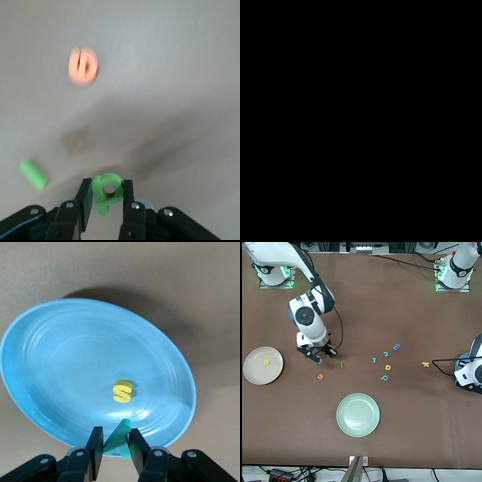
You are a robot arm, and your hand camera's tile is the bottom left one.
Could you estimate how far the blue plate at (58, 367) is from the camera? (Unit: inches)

8.3 in

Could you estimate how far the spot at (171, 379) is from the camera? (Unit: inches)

7.2 in

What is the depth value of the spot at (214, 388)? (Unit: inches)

7.3 in

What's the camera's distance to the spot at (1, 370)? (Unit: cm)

19.2 cm

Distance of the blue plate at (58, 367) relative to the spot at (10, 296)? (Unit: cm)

7.9 cm

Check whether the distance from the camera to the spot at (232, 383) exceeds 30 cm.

no

